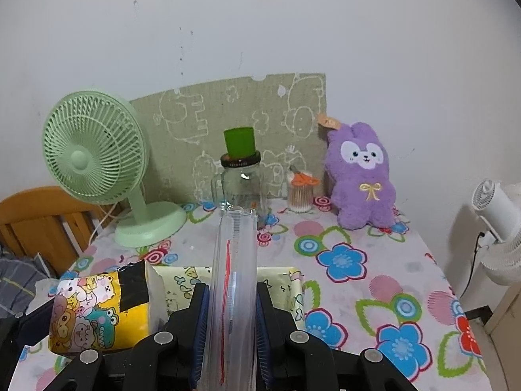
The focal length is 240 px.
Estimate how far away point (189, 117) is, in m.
0.498
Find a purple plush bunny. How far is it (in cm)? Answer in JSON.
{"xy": [364, 195], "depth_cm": 38.4}
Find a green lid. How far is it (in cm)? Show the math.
Pixel: (239, 139)
Edges: (225, 144), (254, 140)
Apparent span = sqrt((254 - 225)**2 + (144 - 140)**2) = 29 px
True span ~ 4.9 cm
Depth = focal length * true span / apparent span = 240 * 4.9 / 29 = 40.6 cm
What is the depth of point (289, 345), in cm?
7.3
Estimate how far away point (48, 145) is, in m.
0.329
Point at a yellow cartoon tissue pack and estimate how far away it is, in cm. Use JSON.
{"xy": [105, 313], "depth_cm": 11.2}
